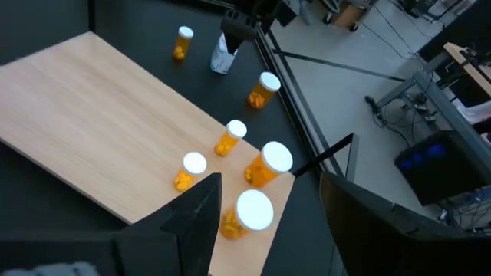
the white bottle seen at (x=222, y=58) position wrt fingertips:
left 62 mm / up 32 mm / forward 436 mm
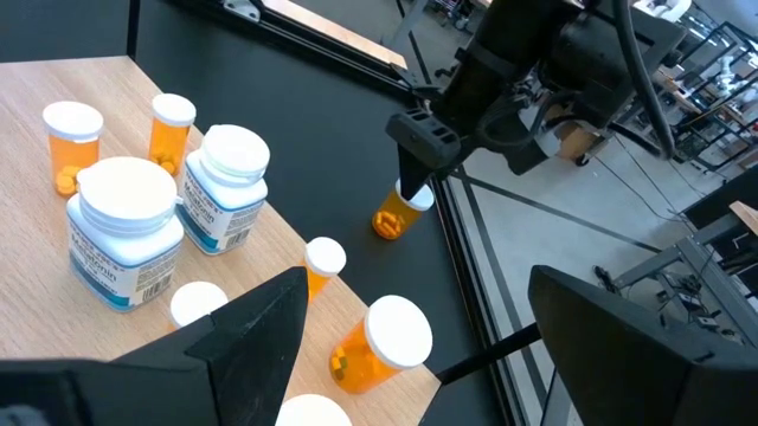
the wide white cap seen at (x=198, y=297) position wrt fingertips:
left 100 mm / down 48 mm / forward 65 mm
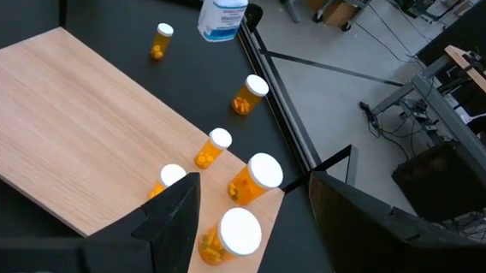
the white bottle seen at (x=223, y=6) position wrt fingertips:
left 18 mm / up 84 mm / forward 274 mm
